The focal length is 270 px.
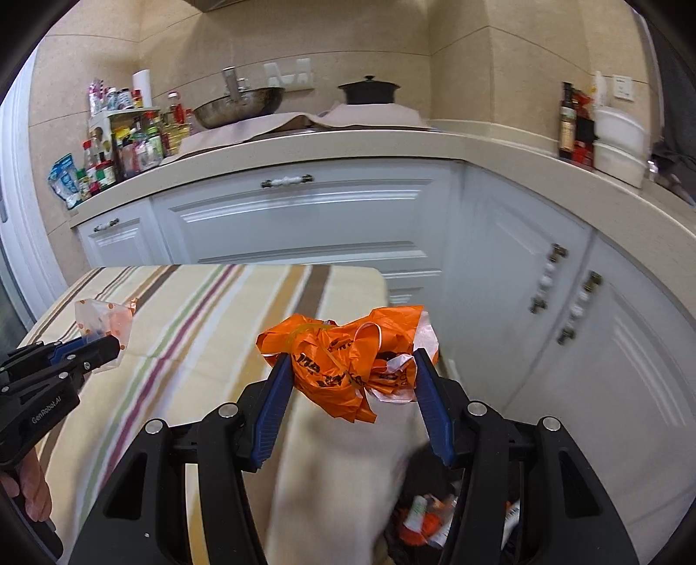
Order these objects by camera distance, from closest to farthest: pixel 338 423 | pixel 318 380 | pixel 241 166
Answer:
pixel 318 380, pixel 338 423, pixel 241 166

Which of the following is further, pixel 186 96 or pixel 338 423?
pixel 186 96

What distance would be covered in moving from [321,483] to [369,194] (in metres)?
0.570

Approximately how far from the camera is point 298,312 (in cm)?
29.9

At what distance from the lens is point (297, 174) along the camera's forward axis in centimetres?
54.3

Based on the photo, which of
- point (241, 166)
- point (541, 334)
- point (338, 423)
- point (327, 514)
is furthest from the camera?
point (241, 166)

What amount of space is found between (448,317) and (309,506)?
0.731 m

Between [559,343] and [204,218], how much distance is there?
0.783 metres

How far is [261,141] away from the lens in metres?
0.478

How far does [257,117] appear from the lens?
58.3 centimetres

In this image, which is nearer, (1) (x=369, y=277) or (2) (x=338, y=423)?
(2) (x=338, y=423)

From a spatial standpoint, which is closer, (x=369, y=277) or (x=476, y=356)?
(x=369, y=277)

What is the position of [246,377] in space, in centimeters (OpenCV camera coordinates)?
(-9.6, 7.8, 22.3)

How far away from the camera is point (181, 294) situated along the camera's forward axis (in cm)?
33.8

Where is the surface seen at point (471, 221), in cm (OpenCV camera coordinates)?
(28.4, -16.9, 57.4)

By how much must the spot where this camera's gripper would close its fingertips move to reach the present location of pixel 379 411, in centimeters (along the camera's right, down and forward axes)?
(2.1, 5.7, 6.6)

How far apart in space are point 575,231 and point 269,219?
1.996 ft

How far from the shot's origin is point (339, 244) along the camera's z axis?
65.7 centimetres

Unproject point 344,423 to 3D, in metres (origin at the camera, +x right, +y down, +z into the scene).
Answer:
(-0.005, 0.100, 0.186)

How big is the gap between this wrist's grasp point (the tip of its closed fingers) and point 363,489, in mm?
95

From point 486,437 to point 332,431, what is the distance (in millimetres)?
147

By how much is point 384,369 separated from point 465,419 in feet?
0.133

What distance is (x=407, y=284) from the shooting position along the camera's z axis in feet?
2.468

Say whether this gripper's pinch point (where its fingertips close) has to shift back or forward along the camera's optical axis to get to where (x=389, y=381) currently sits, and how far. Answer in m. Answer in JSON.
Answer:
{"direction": "back", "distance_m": 0.025}

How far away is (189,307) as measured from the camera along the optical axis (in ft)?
1.024

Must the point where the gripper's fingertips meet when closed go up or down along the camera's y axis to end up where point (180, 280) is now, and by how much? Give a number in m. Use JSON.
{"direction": "up", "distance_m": 0.057}

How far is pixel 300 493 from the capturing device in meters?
0.140
